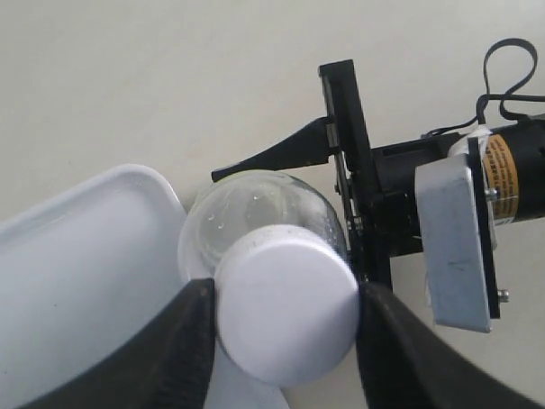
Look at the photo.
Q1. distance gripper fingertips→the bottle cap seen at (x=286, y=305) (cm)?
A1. 2.1

